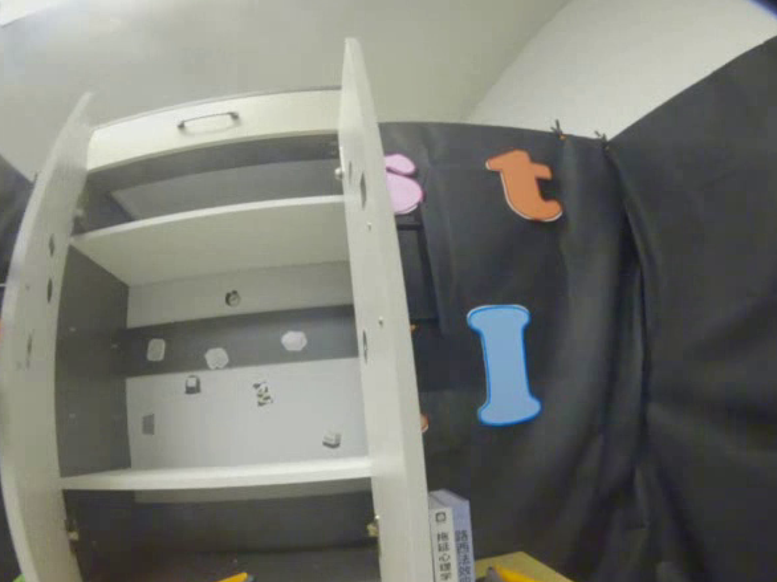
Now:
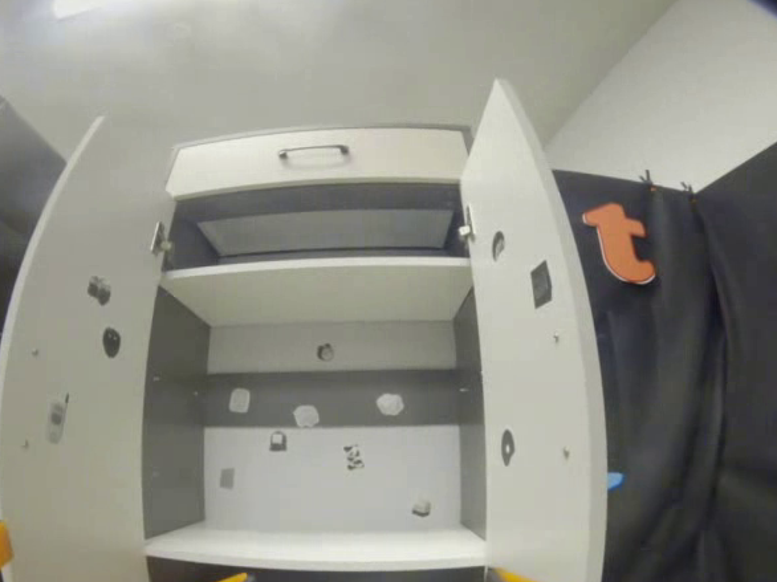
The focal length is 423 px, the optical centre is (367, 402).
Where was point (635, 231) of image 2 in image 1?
[541, 174]
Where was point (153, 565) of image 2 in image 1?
[67, 497]
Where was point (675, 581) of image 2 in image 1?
[616, 519]
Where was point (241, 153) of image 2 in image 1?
[147, 127]
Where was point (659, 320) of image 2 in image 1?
[568, 254]
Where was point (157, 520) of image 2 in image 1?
[76, 461]
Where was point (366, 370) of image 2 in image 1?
[270, 312]
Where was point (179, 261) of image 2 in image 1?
[91, 226]
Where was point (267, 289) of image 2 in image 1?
[168, 241]
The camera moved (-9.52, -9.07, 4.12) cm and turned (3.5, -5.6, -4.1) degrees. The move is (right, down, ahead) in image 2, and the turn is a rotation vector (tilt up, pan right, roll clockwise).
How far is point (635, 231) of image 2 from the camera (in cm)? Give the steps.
Match in image 1: (541, 174)
Lens distortion: too large to triangulate
Depth ≈ 84.4 cm
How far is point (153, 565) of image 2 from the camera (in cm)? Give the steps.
Match in image 1: (67, 497)
Lens distortion: too large to triangulate
Depth ≈ 49.3 cm
